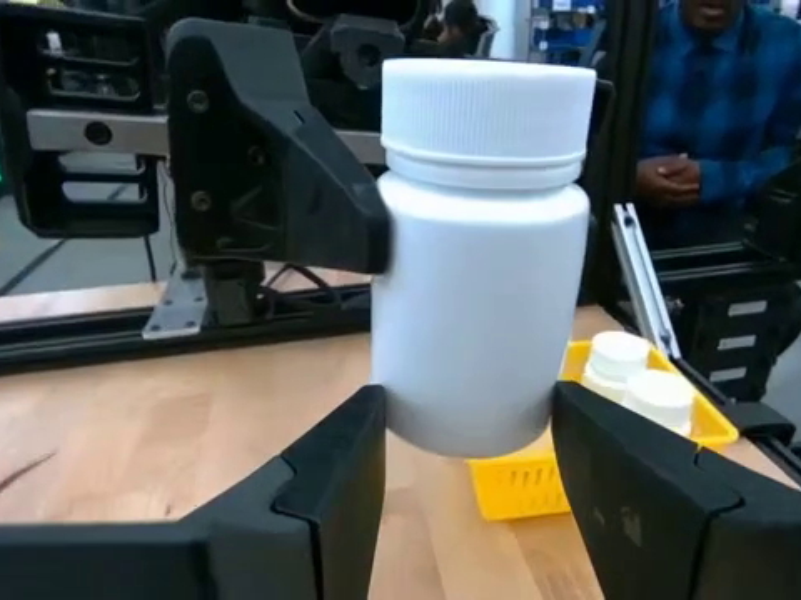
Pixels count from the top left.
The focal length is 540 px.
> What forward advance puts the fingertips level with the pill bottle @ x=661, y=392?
17.7 cm
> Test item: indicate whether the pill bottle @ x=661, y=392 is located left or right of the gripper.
right
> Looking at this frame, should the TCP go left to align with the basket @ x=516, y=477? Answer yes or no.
no
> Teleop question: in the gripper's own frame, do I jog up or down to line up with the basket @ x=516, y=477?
down
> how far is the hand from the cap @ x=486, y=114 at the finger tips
5.6 cm
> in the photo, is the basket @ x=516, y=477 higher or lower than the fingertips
lower
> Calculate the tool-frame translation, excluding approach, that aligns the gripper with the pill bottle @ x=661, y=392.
right: 13.1 cm, then down: 9.7 cm
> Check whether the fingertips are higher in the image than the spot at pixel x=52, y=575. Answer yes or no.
yes
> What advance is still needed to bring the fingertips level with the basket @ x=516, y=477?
14.8 cm
